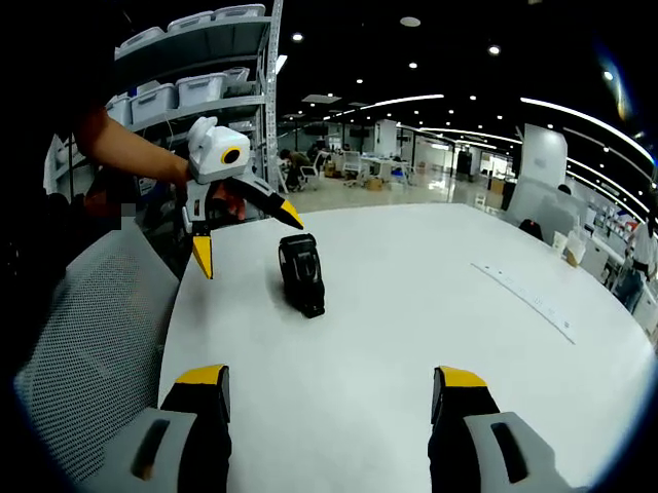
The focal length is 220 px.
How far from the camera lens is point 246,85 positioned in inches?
59.49

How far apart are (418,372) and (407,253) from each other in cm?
28.6

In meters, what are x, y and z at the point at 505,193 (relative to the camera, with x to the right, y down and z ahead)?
(4.285, -1.703, 3.918)

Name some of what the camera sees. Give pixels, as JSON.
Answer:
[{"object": "mesh chair", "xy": [83, 329]}]

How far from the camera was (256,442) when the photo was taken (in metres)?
0.132

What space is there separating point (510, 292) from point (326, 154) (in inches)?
207.92

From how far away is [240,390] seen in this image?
0.178 m

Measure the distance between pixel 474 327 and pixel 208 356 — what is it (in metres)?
0.352

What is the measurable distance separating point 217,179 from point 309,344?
24.1cm

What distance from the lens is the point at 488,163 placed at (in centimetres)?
428.9

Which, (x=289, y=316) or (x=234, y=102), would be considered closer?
(x=289, y=316)

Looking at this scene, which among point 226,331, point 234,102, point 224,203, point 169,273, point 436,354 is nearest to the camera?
point 436,354

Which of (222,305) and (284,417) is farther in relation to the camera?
(222,305)

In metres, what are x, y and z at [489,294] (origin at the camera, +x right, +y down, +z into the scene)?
(0.285, 0.058, 0.315)

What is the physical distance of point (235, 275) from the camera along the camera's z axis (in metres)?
0.363

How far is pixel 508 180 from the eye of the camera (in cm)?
388.9

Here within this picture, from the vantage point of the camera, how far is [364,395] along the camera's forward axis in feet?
0.597

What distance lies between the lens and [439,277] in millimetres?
360
